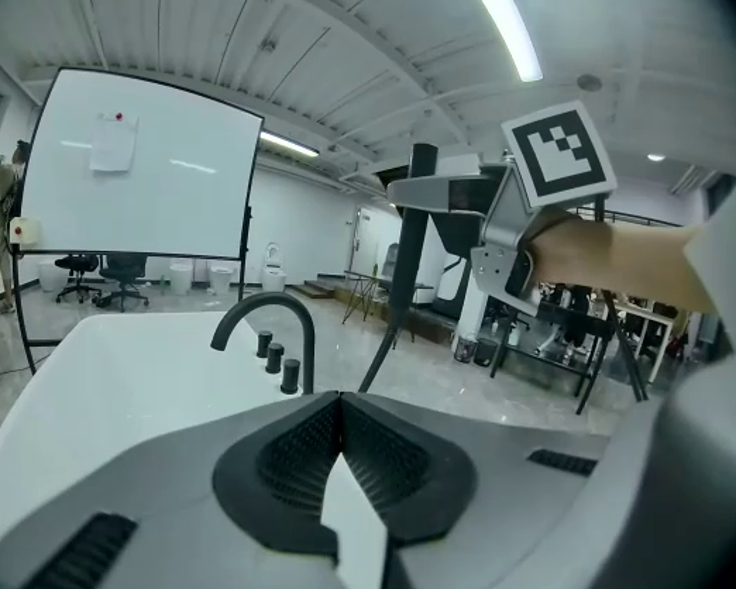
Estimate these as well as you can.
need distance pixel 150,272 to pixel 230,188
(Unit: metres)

About 3.426 m, straight-line.

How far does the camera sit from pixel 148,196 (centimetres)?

That's 63.5 cm.

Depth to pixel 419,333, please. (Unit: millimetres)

Close to 3069 mm.

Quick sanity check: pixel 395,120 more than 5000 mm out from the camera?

no

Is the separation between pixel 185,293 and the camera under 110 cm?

no

